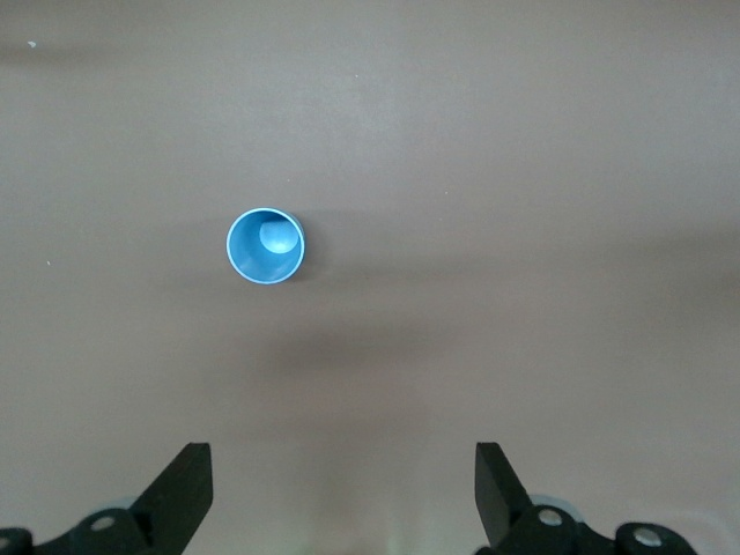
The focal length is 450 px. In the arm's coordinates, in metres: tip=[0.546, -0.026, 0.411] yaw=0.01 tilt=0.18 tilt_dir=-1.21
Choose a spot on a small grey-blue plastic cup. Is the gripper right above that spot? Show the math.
Small grey-blue plastic cup: at (266, 239)
Spot straight below the gripper: (344, 248)
Error right in the image: about -0.097 m
Error up in the image: about 0.015 m
Image right, in the arm's axes = (cos(yaw), sin(yaw)) = (cos(0.01), sin(0.01)) = (1.000, 0.010)
Image up, in the arm's axes = (-sin(yaw), cos(yaw)) = (-0.010, 1.000)
Move = error right * image right + error up * image up = -0.097 * (1.000, 0.010) + 0.015 * (-0.010, 1.000) = (-0.097, 0.014) m
Goal = tip + move = (0.546, -0.026) + (-0.097, 0.014) = (0.449, -0.012) m
Distance to move = sqrt((-0.097)^2 + 0.014^2) = 0.098 m
Lined up (within 0.02 m)? 0.098 >= 0.02, so no
